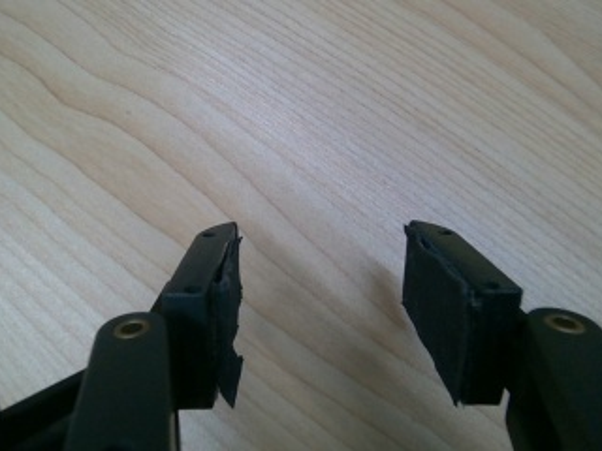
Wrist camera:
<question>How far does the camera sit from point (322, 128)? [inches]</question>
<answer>It's roughly 5.3 inches from the lens.</answer>
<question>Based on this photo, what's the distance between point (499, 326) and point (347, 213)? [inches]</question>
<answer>2.5 inches or so.</answer>
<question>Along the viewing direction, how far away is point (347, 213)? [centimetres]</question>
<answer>Roughly 12.6 centimetres.</answer>
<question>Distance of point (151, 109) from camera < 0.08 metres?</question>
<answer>No</answer>
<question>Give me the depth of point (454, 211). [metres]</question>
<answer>0.126 metres.</answer>
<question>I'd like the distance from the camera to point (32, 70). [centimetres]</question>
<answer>It's roughly 14.3 centimetres from the lens.</answer>
